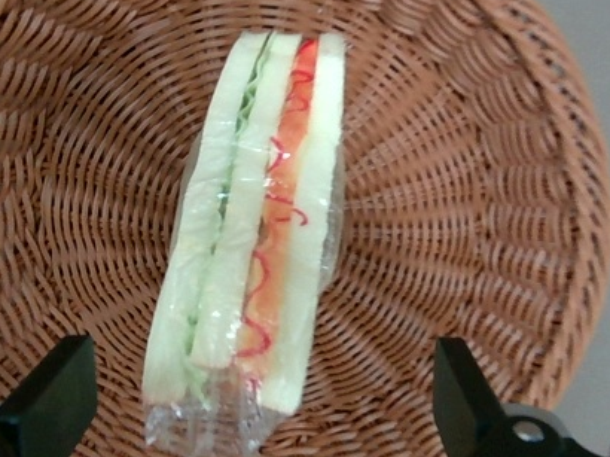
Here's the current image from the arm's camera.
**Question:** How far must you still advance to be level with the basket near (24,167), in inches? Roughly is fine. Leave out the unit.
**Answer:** 4

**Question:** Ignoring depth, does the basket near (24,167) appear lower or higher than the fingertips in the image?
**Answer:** higher

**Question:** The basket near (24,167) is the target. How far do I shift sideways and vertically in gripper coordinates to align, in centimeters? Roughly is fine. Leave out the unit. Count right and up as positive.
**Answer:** -12, 3

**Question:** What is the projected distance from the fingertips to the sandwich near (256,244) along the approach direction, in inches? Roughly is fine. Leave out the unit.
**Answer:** 1

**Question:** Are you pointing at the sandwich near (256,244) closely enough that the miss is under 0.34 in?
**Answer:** no

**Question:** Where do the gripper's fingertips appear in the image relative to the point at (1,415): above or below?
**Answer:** above

